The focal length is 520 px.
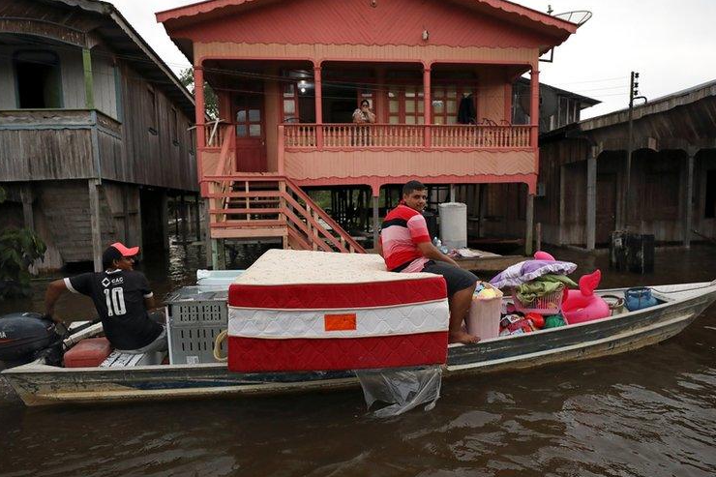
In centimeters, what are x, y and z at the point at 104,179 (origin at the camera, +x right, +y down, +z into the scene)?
(-610, -142, 1255)

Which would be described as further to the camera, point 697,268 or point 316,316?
point 697,268

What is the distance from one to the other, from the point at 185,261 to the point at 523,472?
578 inches

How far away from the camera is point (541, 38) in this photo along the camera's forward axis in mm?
13358

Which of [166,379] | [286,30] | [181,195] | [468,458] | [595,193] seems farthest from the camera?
[181,195]

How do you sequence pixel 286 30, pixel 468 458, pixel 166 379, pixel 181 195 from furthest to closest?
1. pixel 181 195
2. pixel 286 30
3. pixel 166 379
4. pixel 468 458

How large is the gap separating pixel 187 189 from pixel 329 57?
11.2 metres

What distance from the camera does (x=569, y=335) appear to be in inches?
244

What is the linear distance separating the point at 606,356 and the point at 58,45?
13.9 m

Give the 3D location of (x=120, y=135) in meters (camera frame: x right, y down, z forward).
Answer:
(-6.28, -2.71, 13.83)

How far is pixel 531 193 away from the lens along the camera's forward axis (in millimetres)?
13533

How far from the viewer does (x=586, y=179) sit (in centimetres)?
1624

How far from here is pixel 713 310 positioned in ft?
29.4

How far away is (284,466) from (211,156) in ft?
30.7

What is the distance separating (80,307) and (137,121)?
7.34m

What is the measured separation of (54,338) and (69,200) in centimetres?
838

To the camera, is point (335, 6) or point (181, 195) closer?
point (335, 6)

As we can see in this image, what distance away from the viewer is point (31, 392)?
17.0 feet

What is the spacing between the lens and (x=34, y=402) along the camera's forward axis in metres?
5.26

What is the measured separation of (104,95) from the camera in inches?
543

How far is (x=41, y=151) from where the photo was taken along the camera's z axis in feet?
39.3

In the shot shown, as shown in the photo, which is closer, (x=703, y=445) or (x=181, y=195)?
(x=703, y=445)

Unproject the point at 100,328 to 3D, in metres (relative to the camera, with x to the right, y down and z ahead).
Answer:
(-3.14, 1.10, 6.31)
